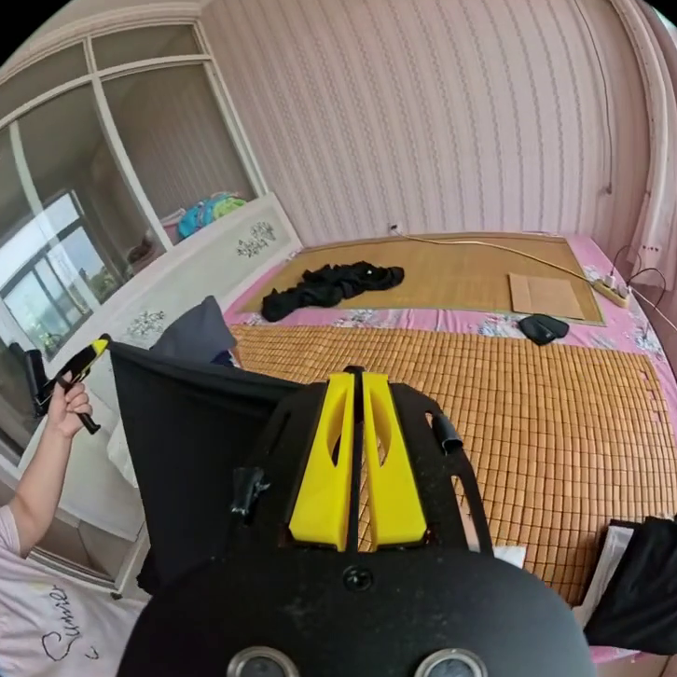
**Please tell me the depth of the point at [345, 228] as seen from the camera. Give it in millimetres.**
1939 mm

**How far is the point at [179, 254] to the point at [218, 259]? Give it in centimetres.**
26.3 cm

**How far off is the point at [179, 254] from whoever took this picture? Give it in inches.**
48.2 in

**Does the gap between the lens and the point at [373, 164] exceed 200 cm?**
no

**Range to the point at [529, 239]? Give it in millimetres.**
1273 mm

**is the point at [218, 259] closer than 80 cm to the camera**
no

